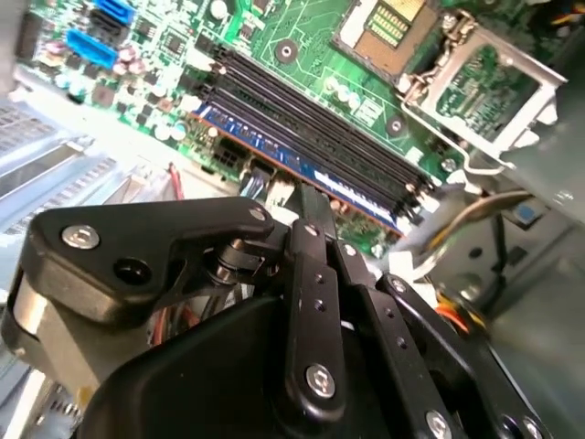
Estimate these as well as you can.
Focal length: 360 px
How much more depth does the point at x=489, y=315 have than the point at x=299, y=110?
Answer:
0.076 metres
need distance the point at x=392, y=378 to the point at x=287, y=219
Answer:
0.073 metres
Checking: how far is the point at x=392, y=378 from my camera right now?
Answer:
0.073 metres
